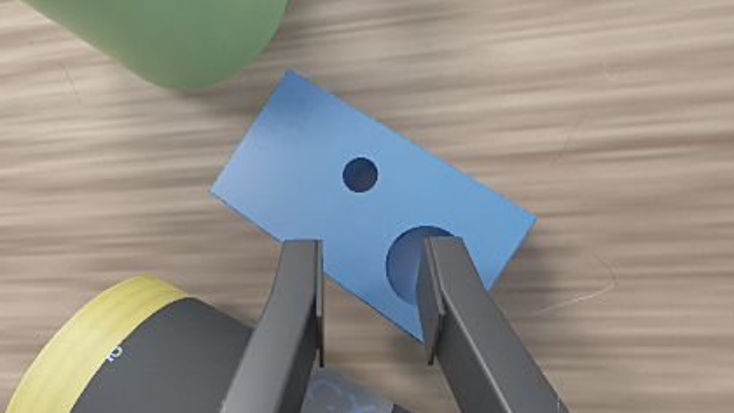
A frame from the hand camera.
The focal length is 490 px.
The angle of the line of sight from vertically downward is 10 degrees.
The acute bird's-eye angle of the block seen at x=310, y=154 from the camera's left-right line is 34 degrees.
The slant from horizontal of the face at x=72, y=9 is 90 degrees.
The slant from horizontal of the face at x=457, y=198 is 0 degrees.
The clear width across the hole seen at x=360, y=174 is 1 centimetre.
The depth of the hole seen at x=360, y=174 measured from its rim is 2 centimetres.
